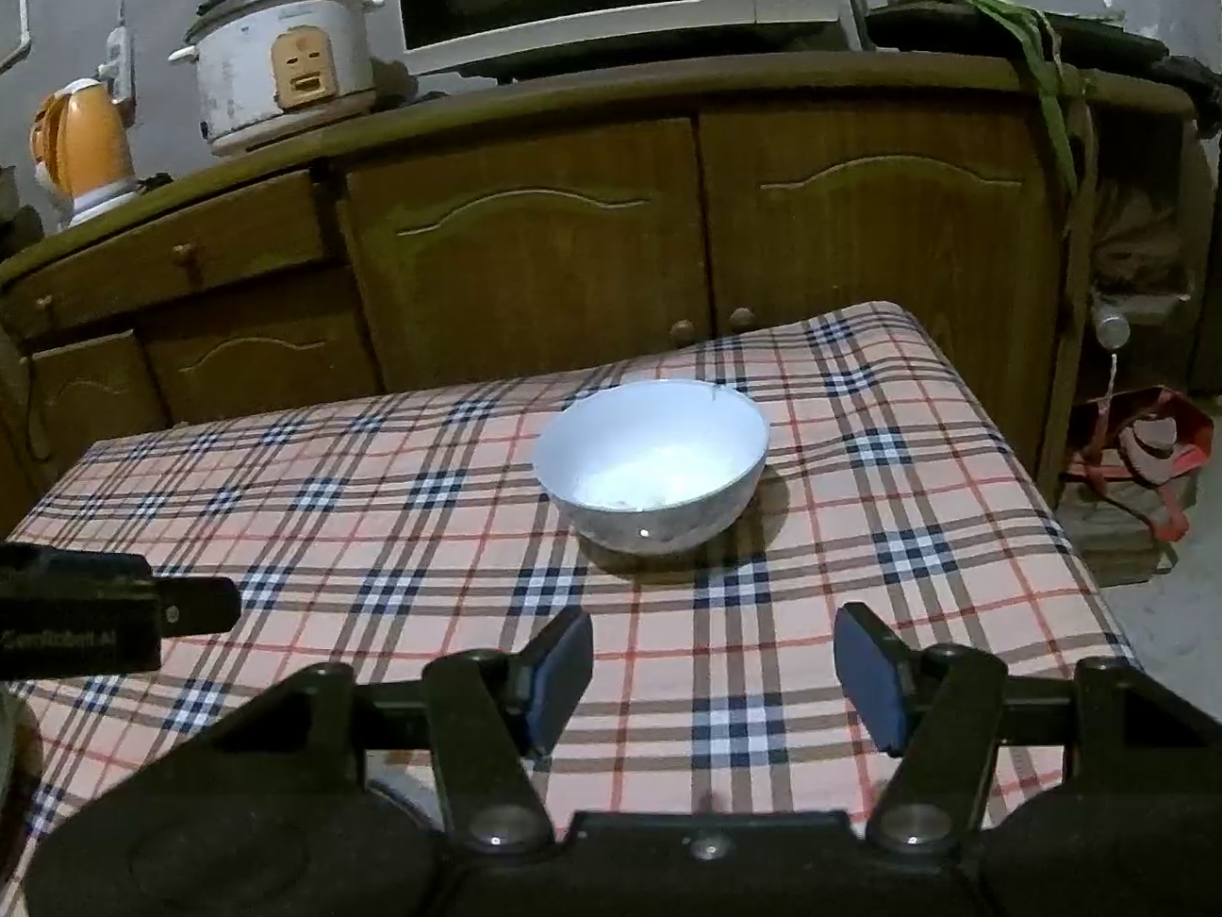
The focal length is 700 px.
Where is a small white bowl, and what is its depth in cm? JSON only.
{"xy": [651, 465], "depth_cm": 43.0}
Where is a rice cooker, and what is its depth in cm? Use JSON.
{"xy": [279, 48], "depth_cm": 67.0}
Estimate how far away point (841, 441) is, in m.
0.464
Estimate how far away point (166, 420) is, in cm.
77.2
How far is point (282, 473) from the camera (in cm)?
49.4
